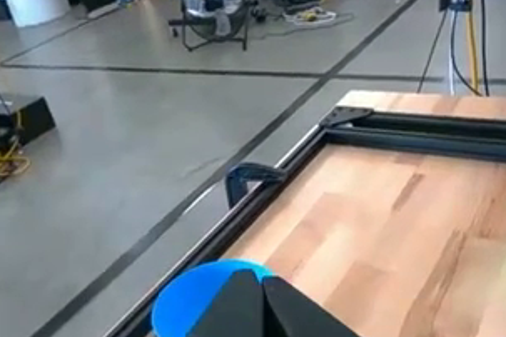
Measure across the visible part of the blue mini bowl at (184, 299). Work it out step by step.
Physical size ≈ 10.9 cm
Opposite edges: (154, 330), (243, 260)
Apparent size = √((243 − 154)² + (330 − 260)²) = 113 px
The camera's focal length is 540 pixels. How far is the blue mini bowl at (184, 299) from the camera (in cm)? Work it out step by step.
Depth = focal length × physical size ÷ apparent size = 540 × 10.9 ÷ 113 = 52.1 cm
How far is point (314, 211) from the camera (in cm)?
64.8
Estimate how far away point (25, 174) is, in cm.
310.8
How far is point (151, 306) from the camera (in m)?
0.542
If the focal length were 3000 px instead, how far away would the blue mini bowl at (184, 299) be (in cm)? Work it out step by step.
Depth = focal length × physical size ÷ apparent size = 3000 × 10.9 ÷ 113 = 289.4 cm
